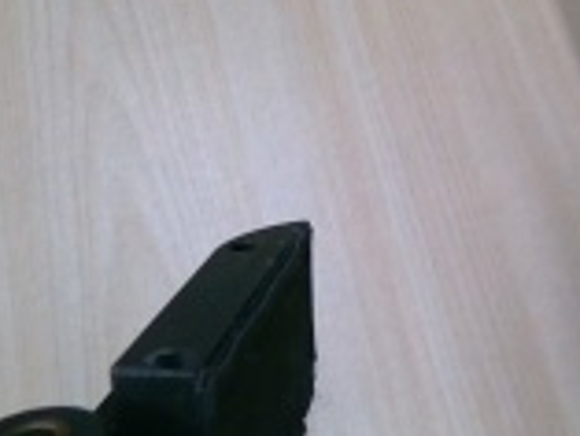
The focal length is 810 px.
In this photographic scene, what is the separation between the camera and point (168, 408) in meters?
0.072

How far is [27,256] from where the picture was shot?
0.242 metres

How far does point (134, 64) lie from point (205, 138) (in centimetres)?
3.4

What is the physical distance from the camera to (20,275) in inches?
9.51

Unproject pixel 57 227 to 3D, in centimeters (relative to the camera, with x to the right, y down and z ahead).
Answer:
(-6.2, 0.3, 24.2)

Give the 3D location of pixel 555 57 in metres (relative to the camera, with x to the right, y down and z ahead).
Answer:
(0.071, -0.043, 0.206)

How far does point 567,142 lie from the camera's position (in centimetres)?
19.9

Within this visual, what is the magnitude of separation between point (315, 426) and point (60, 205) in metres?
0.098

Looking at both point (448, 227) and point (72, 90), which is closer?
point (448, 227)

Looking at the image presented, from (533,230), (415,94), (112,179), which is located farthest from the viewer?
(112,179)

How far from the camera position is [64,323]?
0.233 metres

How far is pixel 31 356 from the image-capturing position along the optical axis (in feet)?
0.767

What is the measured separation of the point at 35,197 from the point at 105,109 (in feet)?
0.104

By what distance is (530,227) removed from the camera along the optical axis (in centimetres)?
19.7

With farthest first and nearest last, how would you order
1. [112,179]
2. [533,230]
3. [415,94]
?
[112,179] → [415,94] → [533,230]

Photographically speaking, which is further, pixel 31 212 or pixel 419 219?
pixel 31 212

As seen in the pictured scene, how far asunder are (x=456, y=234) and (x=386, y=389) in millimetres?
43

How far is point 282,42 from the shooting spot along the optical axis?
23.5 cm

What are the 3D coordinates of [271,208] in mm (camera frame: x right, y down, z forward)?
(-4, -2, 222)

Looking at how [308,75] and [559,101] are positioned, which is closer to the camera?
[559,101]

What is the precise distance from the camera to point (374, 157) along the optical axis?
21.6cm

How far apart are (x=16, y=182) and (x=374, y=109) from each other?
0.346 ft

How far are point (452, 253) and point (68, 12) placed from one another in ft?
0.462
